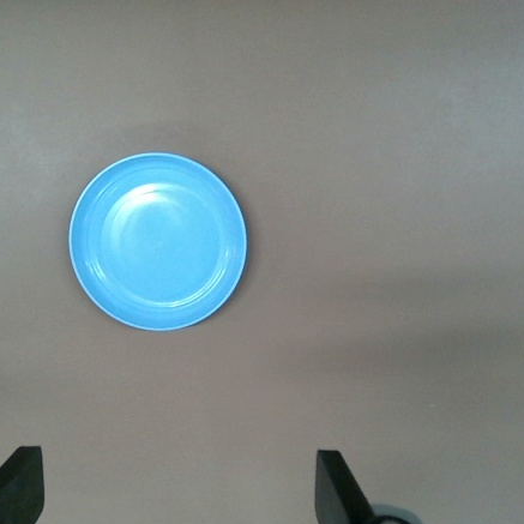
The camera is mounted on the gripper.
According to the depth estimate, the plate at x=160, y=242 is 53.6 centimetres from the camera.
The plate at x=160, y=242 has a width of 20.2 centimetres.
